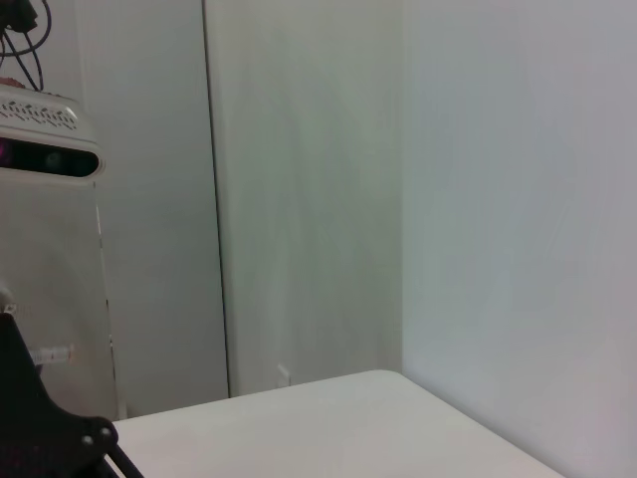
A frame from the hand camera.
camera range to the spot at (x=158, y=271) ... 80 in
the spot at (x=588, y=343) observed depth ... 21 in
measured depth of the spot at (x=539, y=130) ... 22 in
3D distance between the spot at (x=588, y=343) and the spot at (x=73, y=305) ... 69 in
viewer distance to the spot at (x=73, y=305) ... 77 in
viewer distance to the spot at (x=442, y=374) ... 29 in
